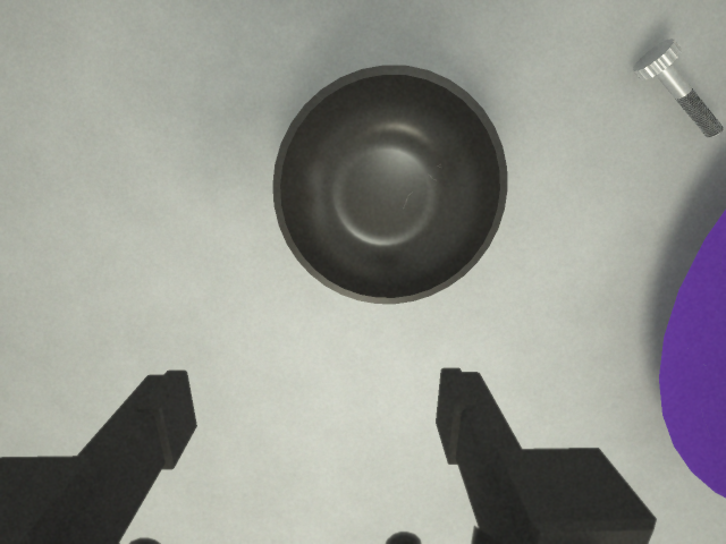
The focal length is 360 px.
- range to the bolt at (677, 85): 14.2 centimetres
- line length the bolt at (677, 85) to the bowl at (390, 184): 11.9 centimetres
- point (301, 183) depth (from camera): 15.0 centimetres
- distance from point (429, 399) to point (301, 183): 13.7 centimetres
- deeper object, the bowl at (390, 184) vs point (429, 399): point (429, 399)
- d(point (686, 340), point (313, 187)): 19.0 centimetres
